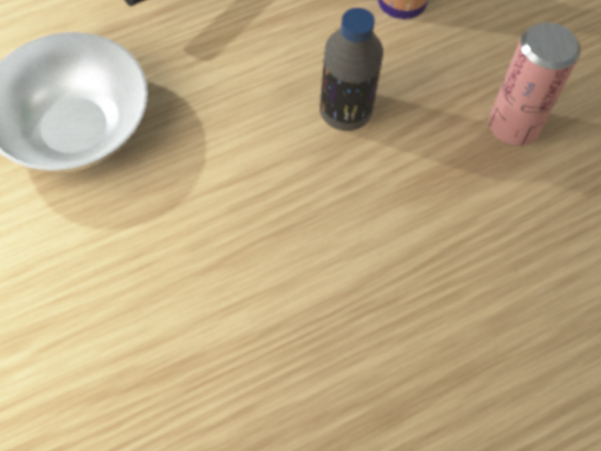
distance the bowl at <63, 102> and the point at <530, 431>
Answer in meters. Answer in a sentence. The bowl at <63, 102> and the point at <530, 431> sit about 0.551 m from each other.
For this image, is the point at <92, 104> less than 0.6 m away from the camera? True or false? False
Could you estimate how far the point at <64, 58> is from the camera? Answer in meters. Answer in a sentence. The point at <64, 58> sits 0.846 m from the camera.
Out of the bowl at <63, 102> and the point at <530, 431>, which is closer in? Answer in a sentence. Between the bowl at <63, 102> and the point at <530, 431>, the one that comes first in depth is the point at <530, 431>.
distance camera the bottle at <350, 72>
Answer in meters. Answer in a sentence. The bottle at <350, 72> is at a depth of 0.763 m.
From the camera, how far is the point at <43, 270>? Answer in meters. Answer in a sentence. The camera is separated from the point at <43, 270> by 0.770 m.
hey which is further back, the point at <585, 87> or the point at <435, 335>
Answer in a sentence. Of the point at <585, 87> and the point at <435, 335>, the more distant from the viewpoint is the point at <585, 87>.
